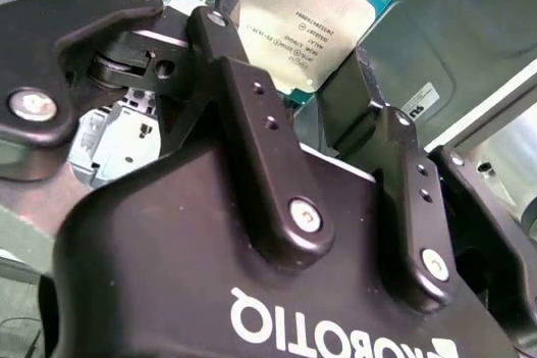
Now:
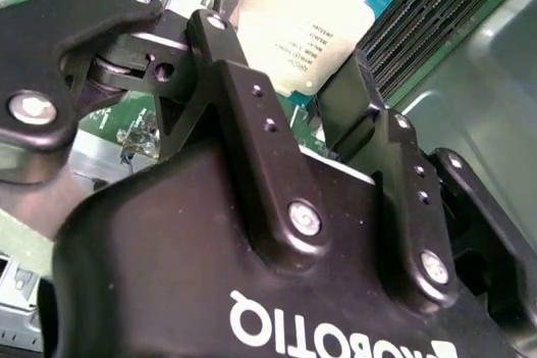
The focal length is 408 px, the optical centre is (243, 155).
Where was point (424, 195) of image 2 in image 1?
on the gripper
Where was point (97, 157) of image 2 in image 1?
hidden
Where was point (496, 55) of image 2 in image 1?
out of view
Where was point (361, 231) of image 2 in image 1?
on the gripper
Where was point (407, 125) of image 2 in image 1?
on the gripper
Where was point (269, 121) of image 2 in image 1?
on the gripper
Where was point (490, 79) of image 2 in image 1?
out of view
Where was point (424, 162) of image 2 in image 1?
on the gripper
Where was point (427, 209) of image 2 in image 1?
on the gripper
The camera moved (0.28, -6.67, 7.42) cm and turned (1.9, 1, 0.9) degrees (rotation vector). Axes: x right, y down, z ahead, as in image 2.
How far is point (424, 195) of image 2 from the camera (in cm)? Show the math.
In image 1: it moves with the camera, so can't triangulate
Depth ≈ 8.4 cm
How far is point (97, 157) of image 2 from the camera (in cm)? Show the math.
In image 1: hidden, so can't triangulate
Depth ≈ 28.2 cm
